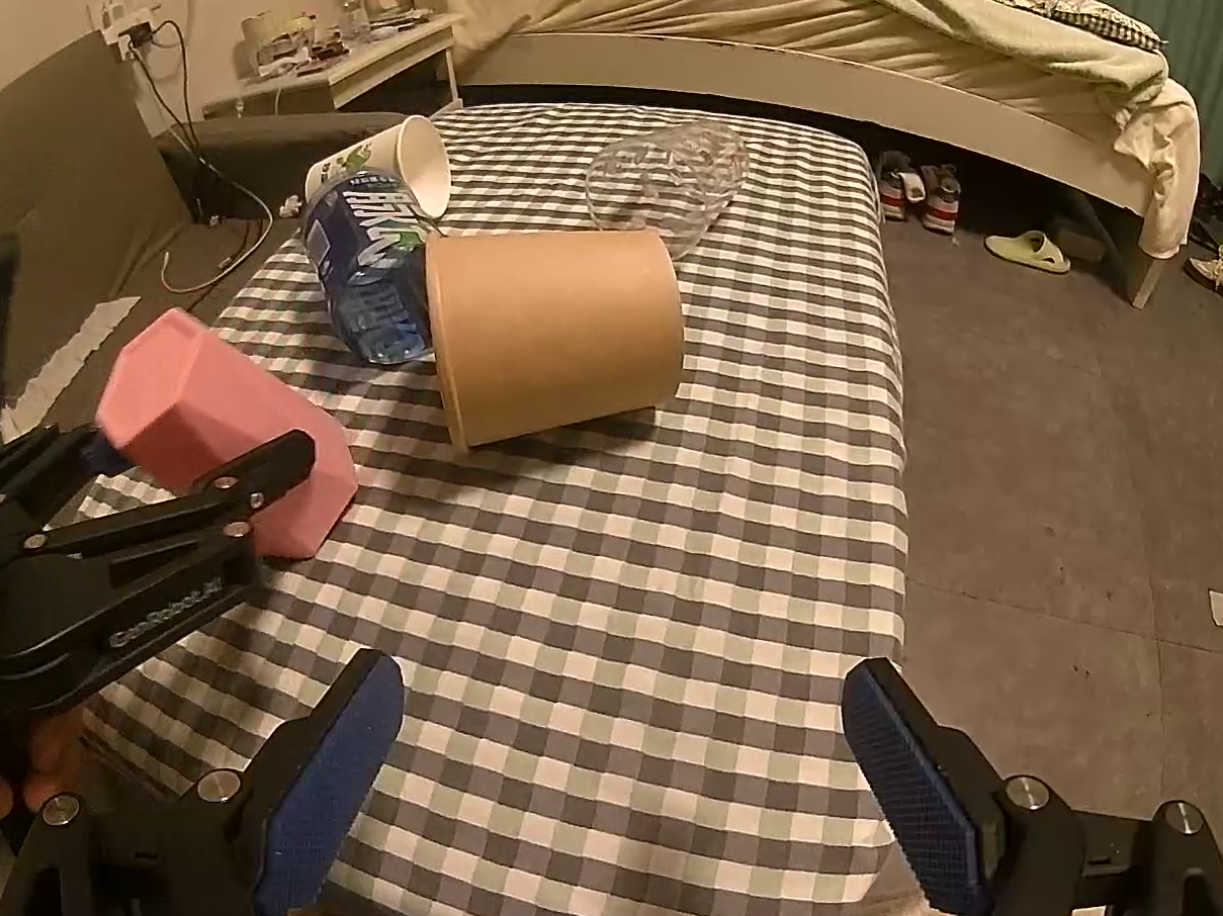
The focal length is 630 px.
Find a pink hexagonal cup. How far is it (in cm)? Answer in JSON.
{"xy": [183, 406], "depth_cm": 15.1}
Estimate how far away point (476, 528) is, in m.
0.23
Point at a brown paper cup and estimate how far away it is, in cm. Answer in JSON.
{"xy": [554, 329], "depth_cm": 20.7}
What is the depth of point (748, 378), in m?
0.28
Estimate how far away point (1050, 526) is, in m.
0.84
